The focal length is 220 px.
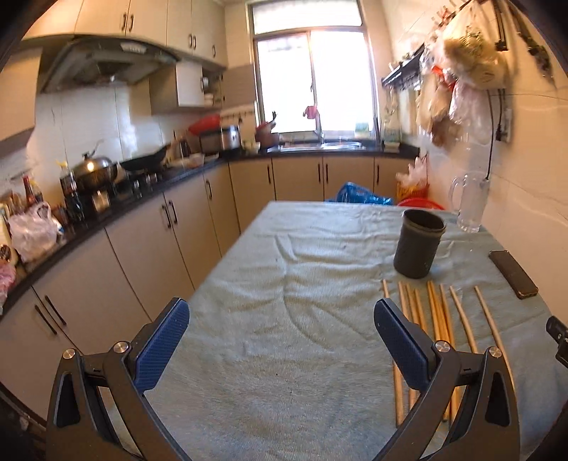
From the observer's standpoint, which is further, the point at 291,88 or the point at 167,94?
the point at 291,88

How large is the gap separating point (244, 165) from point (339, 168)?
2.313ft

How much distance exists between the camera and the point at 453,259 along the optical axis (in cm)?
35.6

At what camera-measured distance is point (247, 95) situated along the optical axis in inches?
70.11

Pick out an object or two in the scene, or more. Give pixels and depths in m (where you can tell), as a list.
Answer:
- clear glass jug (468, 200)
- bright window (312, 80)
- dark utensil holder (418, 242): 0.299 m
- cloth-covered desk (284, 284): 0.352 m
- wooden chopsticks (435, 319): 0.239 m

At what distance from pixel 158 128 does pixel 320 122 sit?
1.42 metres

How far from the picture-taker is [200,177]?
4.154ft

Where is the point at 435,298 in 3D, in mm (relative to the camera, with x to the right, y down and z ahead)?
(242, 98, 275)

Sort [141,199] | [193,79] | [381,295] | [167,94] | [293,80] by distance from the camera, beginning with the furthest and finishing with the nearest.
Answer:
[293,80] > [193,79] > [167,94] > [141,199] > [381,295]

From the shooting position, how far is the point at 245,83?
1.72m

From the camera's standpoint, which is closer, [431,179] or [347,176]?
[431,179]

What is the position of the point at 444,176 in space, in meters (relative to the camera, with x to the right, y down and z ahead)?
(0.868, -0.322, 0.899)

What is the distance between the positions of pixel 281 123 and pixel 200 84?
885 millimetres

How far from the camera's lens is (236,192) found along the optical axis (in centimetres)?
170.6

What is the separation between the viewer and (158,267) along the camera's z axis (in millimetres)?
956

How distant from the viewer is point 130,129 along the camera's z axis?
114.3 centimetres

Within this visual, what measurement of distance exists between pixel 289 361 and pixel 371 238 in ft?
1.10

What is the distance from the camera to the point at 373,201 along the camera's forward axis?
0.86 m
